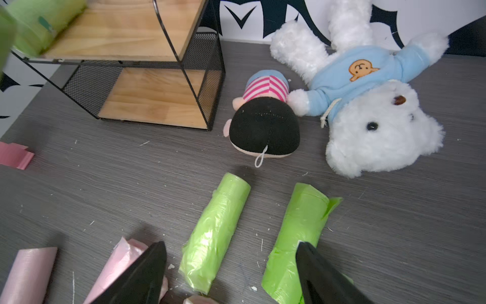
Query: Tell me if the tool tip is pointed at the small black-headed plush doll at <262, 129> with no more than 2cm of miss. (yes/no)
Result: no
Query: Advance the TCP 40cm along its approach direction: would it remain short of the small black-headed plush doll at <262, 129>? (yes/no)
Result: no
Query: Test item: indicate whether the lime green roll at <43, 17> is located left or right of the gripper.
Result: left
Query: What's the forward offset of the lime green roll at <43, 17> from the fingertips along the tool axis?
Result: roughly 24.3cm
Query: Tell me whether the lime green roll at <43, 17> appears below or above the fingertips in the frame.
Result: above
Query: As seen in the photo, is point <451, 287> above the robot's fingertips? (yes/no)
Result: no
